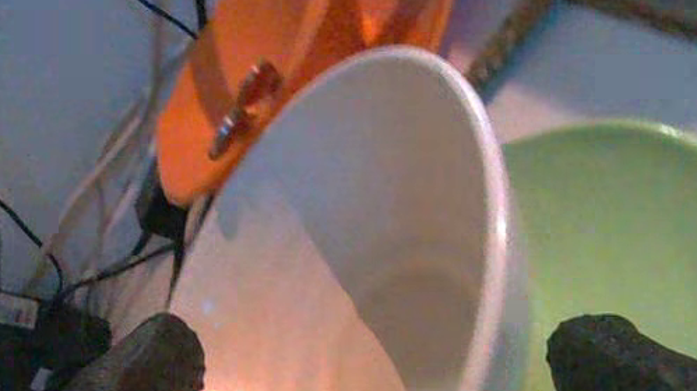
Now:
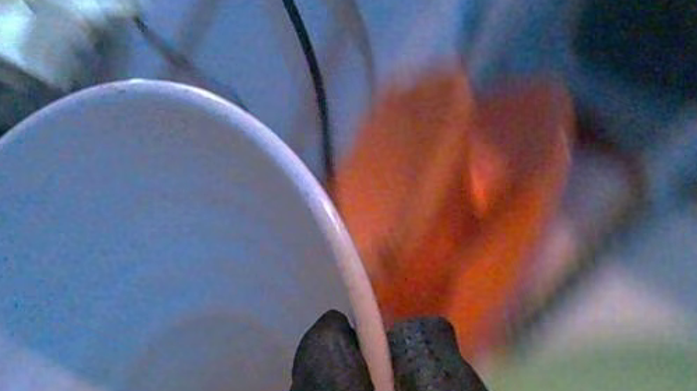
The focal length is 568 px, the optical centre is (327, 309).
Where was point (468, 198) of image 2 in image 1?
[356, 26]
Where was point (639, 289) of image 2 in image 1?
[536, 94]
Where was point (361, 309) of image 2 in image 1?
moved
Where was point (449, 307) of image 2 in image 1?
hidden
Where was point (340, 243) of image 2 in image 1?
moved
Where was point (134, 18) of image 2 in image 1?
out of view
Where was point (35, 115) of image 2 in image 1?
out of view
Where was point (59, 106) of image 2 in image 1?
out of view
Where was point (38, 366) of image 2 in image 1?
out of view
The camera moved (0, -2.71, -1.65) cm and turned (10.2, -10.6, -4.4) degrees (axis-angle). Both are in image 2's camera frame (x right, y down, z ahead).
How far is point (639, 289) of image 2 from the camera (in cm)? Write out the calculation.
In image 1: (536, 94)
Lens distortion: small
Without the rotation = (536, 94) rotated by (-10.2, 10.6, 4.4) degrees = (665, 211)
Parallax in y = 211 - 289 = -78 px
Pixels from centre = 211 - 309 = -98 px
Depth = (focal length * move down - pixels from centre * move ahead) / parallax = (568 * (-2.71) - (-98) * (-1.65)) / (-78) = (-1539.28 - 161.7) / (-78) = -1700.98 / (-78) = 21.8 cm
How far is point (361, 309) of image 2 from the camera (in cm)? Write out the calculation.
In image 1: it moved, so can't triangulate
Estimated depth ~ 7.7 cm
